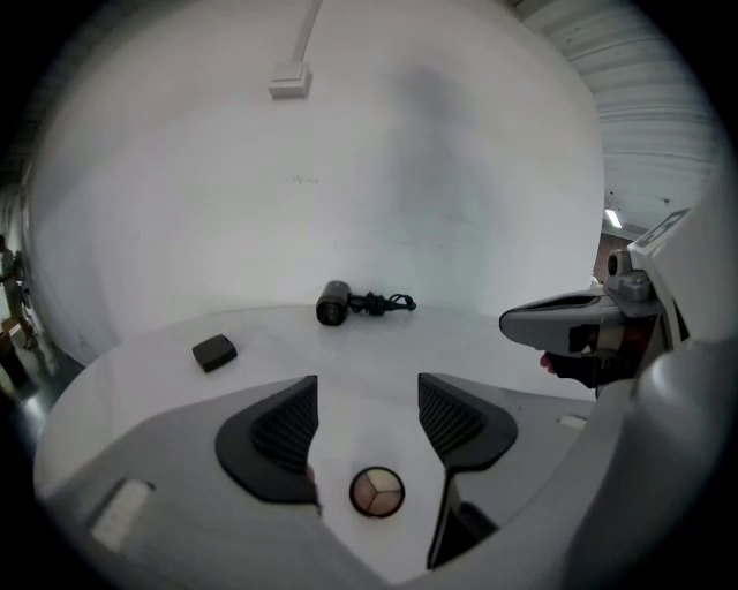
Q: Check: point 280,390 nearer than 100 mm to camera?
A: yes
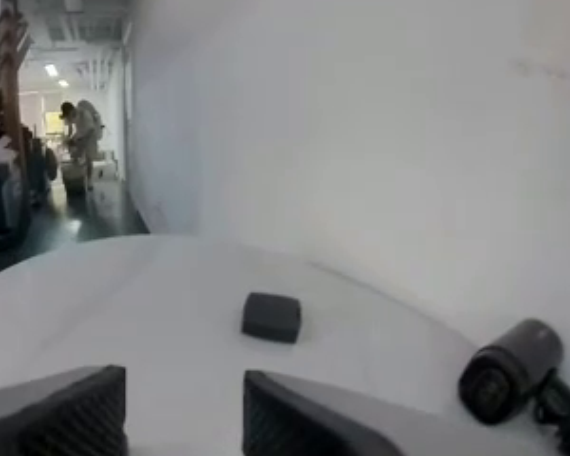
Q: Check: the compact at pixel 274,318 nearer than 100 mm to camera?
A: no
